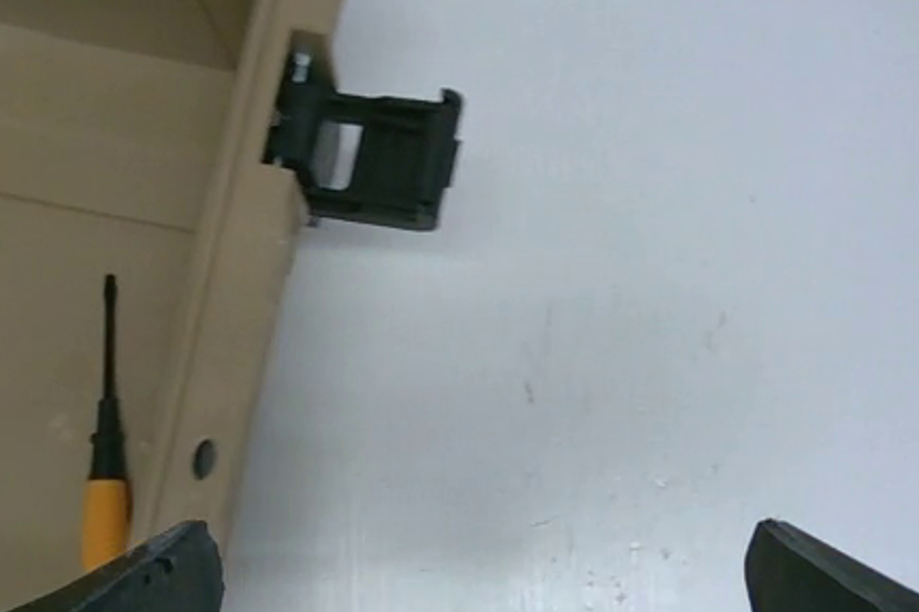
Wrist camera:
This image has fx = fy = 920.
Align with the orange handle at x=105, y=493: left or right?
left
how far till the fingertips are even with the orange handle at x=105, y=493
7.0 in
